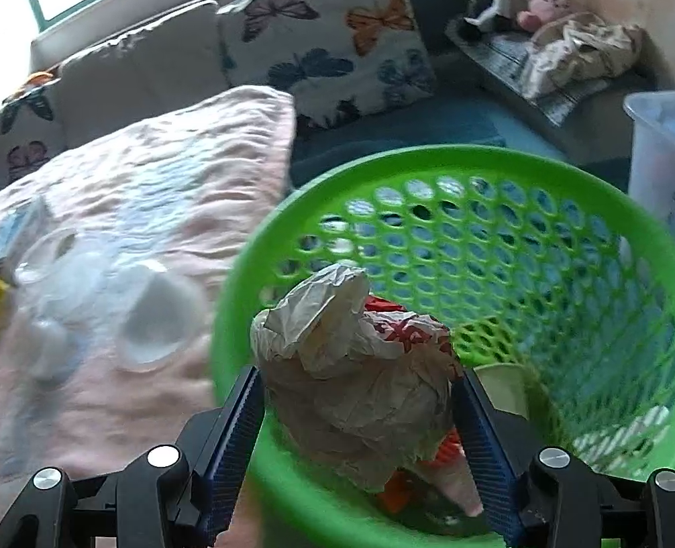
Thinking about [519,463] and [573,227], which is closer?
[519,463]

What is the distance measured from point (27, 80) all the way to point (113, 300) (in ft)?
5.44

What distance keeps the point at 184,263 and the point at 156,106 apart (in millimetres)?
1014

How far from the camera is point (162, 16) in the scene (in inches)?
55.12

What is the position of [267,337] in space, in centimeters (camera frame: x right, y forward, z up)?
(-2.0, 11.4, -1.8)

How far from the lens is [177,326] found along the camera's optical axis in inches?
8.93

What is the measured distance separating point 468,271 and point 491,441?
0.27 metres

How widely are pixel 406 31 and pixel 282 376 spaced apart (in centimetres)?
119.4

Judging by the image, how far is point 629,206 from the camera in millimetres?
214

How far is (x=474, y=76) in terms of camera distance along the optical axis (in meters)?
1.14

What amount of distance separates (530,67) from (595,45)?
0.557 feet

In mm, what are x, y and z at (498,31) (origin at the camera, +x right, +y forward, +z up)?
(437, 933, 670)

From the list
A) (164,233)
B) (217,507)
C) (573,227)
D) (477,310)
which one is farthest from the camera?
(477,310)

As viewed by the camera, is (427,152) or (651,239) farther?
(427,152)

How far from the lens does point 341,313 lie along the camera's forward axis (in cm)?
10.9

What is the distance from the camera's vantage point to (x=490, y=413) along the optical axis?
91 millimetres

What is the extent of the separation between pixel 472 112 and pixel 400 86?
0.23 meters

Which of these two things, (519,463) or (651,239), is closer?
(519,463)

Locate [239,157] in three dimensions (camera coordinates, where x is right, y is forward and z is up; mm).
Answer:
(-90, 362, 106)

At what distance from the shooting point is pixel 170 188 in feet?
1.20

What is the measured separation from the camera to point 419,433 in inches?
4.41

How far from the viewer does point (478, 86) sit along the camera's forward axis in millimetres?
1127

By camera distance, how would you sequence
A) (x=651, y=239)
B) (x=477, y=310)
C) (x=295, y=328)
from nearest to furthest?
1. (x=295, y=328)
2. (x=651, y=239)
3. (x=477, y=310)
